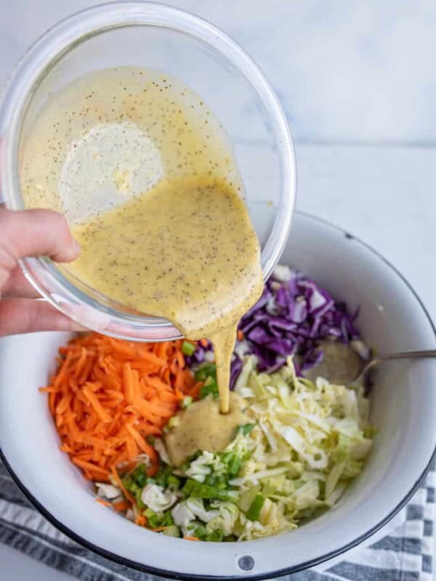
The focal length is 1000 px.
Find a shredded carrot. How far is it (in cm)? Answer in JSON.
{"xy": [115, 401], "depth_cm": 57.8}
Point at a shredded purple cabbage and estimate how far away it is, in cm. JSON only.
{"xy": [289, 326], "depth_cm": 64.7}
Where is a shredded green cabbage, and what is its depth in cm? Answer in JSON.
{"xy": [266, 462], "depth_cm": 58.4}
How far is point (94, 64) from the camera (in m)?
0.52
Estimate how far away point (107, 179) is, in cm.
52.2
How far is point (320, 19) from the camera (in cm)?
65.8
